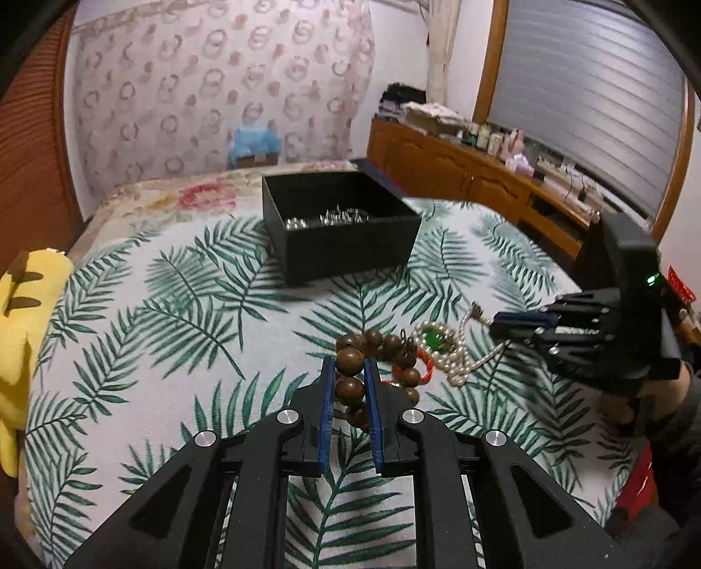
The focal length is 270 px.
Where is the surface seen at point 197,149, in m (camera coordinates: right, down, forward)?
(-1.111, -1.085, 1.511)

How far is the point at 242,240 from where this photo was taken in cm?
26.9

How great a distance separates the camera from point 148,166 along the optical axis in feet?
4.533

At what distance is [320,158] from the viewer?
77.97 inches

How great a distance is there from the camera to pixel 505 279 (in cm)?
28.6

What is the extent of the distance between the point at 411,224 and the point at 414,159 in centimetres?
175.9

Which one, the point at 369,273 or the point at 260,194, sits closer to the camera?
the point at 369,273

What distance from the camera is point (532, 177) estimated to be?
115.2 cm

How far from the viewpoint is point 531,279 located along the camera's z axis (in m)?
0.299

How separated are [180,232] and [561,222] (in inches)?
57.26

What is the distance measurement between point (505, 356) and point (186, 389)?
25.1cm

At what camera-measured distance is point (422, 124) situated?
60.04 inches

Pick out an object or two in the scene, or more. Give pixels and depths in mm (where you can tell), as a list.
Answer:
- wooden sideboard (482,184): 1269 mm
- black open box (338,228): 206 mm
- yellow plush (22,328)
- flowered bed (175,197): 928 mm
- brown wooden bead bracelet (351,385)

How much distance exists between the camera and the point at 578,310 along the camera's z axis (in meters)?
0.176

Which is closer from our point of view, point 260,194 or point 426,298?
point 426,298

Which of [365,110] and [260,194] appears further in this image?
[365,110]

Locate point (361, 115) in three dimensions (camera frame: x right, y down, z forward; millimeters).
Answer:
(97, -1536, 1889)

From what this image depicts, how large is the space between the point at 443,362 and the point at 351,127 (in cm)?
228.0
